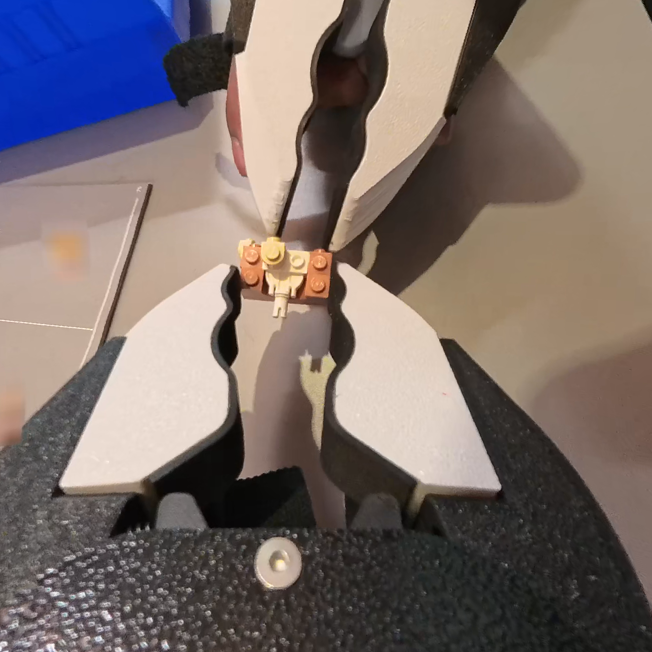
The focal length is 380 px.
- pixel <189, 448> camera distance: 66 mm
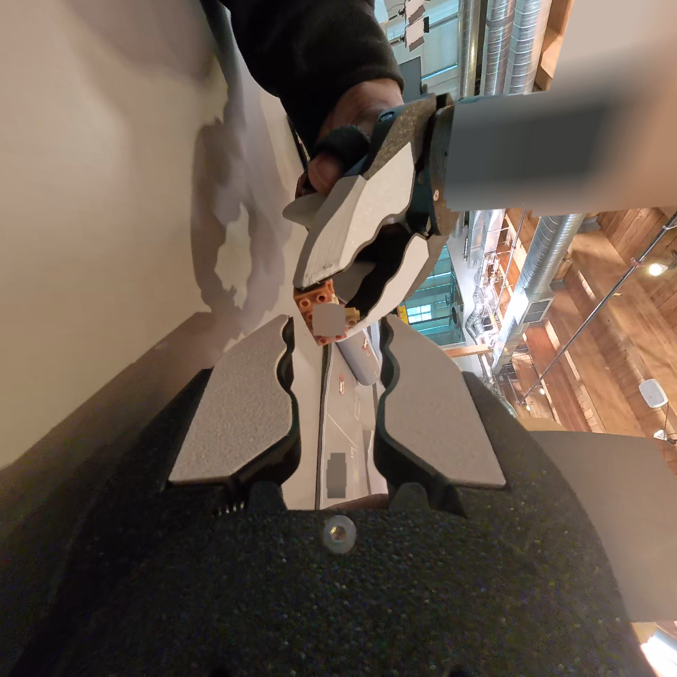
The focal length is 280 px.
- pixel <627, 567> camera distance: 467 mm
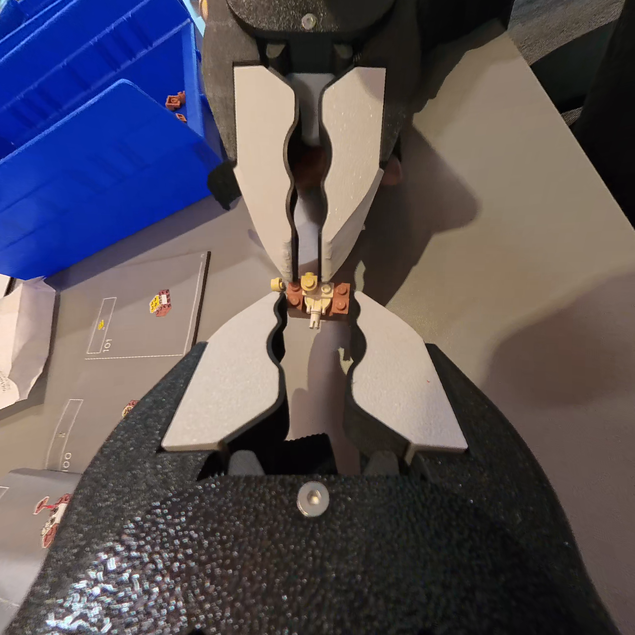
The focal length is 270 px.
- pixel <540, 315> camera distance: 142 mm
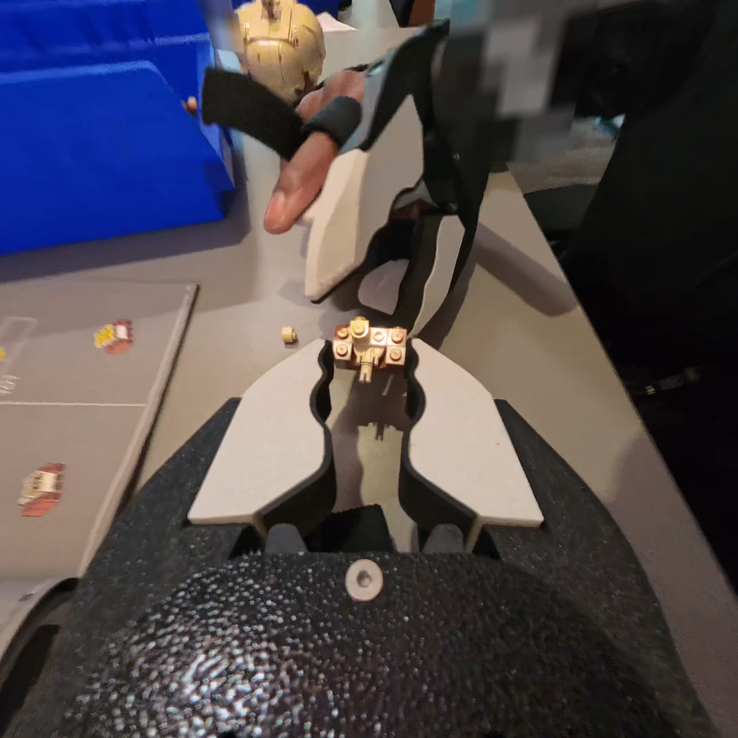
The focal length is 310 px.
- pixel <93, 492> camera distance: 160 mm
